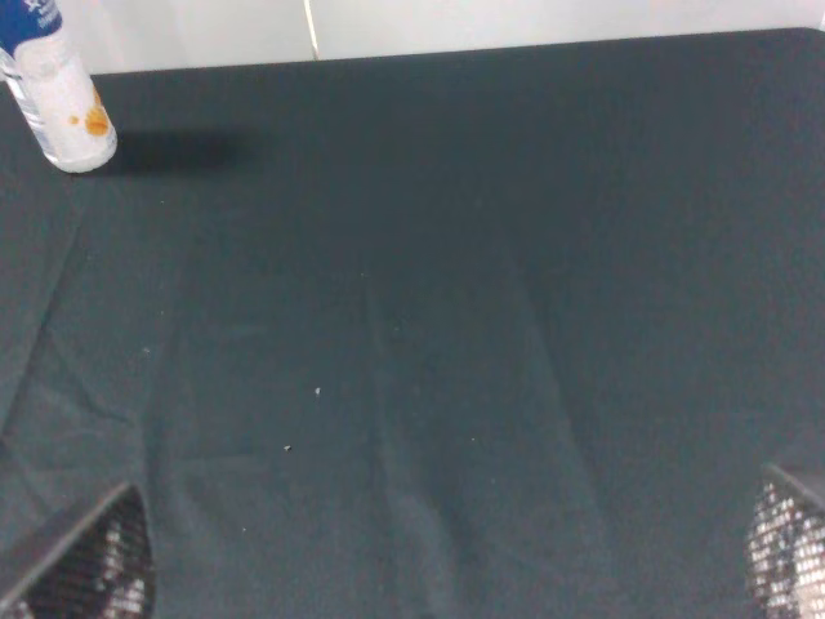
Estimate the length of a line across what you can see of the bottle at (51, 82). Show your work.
True span ≈ 4.8 cm
Edges: (15, 99), (82, 68)
Span in the image = √((82 − 15)² + (99 − 68)²) = 74 px
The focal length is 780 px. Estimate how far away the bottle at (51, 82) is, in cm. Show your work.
Distance from the camera = focal length × true span ÷ span in the image = 780 × 4.8 ÷ 74 = 50.6 cm
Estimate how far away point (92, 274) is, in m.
0.515
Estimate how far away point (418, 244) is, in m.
0.524
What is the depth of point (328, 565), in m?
0.385
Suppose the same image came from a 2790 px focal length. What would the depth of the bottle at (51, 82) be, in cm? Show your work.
Distance from the camera = focal length × true span ÷ span in the image = 2790 × 4.8 ÷ 74 = 181.0 cm
